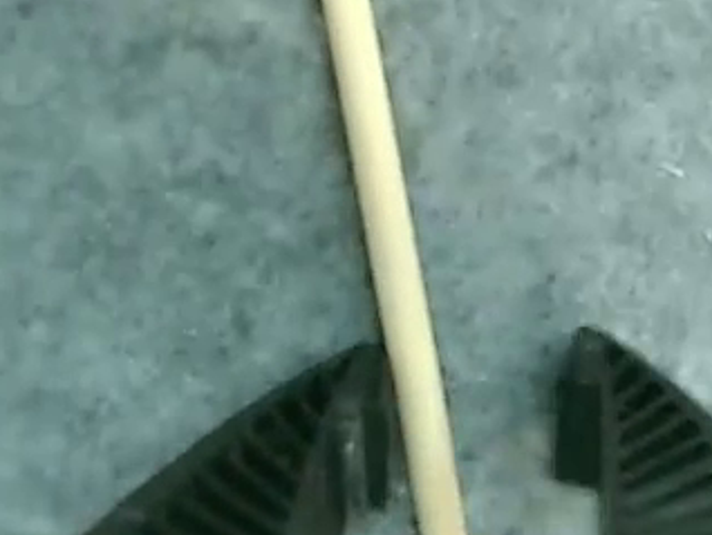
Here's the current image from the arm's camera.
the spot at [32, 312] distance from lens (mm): 148
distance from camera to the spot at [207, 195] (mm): 149
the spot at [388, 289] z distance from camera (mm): 147
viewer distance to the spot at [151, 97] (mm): 147
